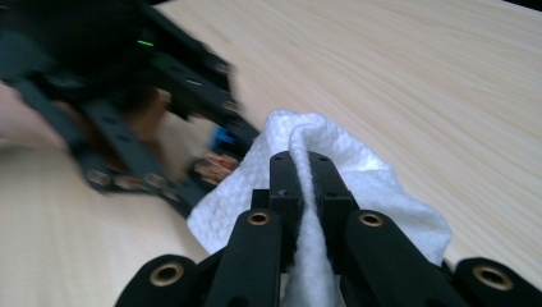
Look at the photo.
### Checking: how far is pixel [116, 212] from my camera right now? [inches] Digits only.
7.6

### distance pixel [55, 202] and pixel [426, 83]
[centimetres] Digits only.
31.9

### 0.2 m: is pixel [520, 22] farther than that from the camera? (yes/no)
yes

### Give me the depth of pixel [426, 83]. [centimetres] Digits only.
25.2

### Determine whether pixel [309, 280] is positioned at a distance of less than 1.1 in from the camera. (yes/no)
no

